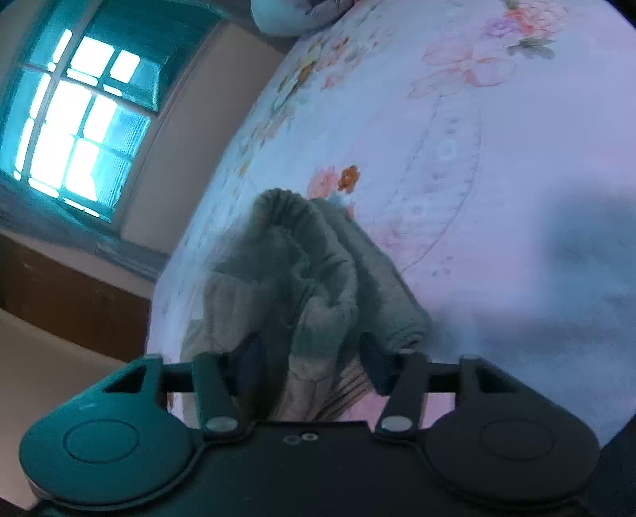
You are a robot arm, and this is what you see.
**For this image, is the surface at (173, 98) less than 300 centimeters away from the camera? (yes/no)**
yes

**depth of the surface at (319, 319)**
Maybe 14.6 centimeters.

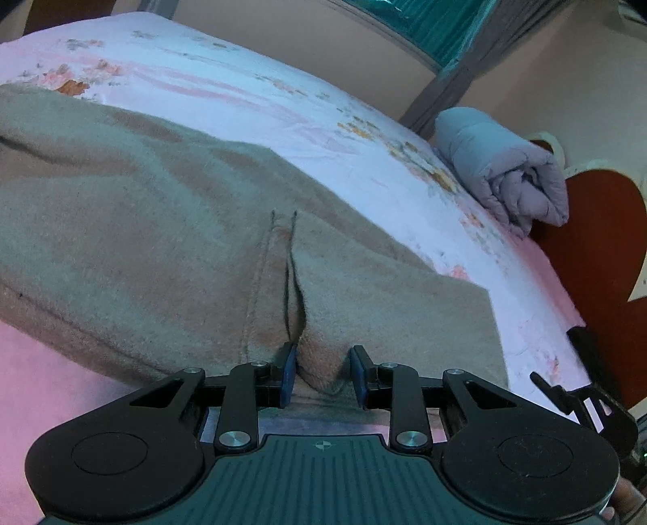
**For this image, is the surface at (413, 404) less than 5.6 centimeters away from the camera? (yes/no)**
no

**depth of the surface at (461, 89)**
Maybe 140.1 centimeters.

